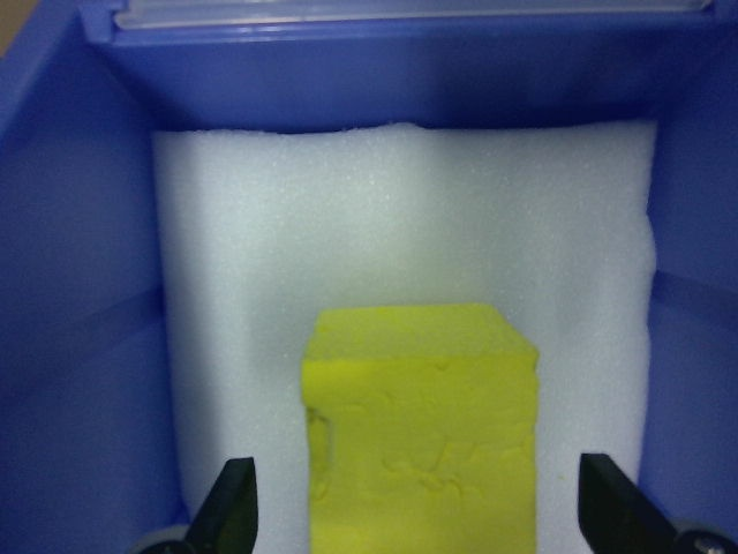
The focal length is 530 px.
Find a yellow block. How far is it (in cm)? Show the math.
Location: (419, 392)
Opposite edges: (308, 429), (533, 429)
Size in the image = 533 − 308 = 225 px
Physical size ≈ 5.6 cm
Depth = focal length × physical size / size in the image = 530 × 5.6 / 225 = 13.2 cm
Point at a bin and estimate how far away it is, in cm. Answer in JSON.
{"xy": [93, 80], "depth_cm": 14.6}
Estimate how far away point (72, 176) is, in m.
0.139
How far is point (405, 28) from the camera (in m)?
0.141
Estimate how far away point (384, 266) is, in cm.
18.8
